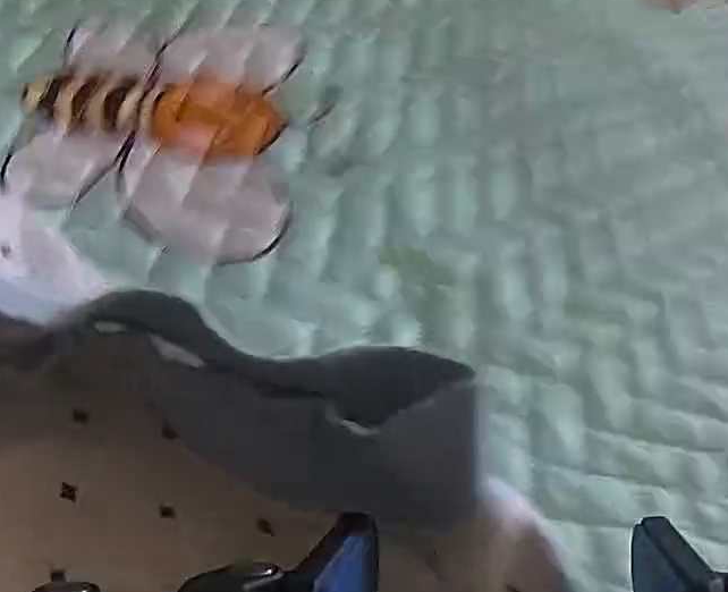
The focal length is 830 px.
**What distance is pixel (x=702, y=468) from the camera at? Answer in a sentence.**
It's about 9.1 inches away.

**Could you tell me how far apart pixel (x=702, y=468) and pixel (x=86, y=170) really are? Tell me briefly.**
Around 8.2 inches, point to point.

**Check whether pixel (x=119, y=11) lies at a greater depth than pixel (x=86, y=170). (yes/no)**
Yes

**What's the depth to pixel (x=484, y=567)? Tell me briefly.**
5.4 inches.

**Depth reading at pixel (x=484, y=588)? Answer in a sentence.**
The depth is 5.4 inches.

**Pixel (x=496, y=524) is how far from pixel (x=3, y=501)? Tell me briefly.**
Just about 3.4 inches.

**Does pixel (x=496, y=524) lie beyond 7.1 inches of the camera? (yes/no)**
No

**how far apart pixel (x=484, y=567) and pixel (x=119, y=11)
Tell me briefly.**
approx 11.0 inches

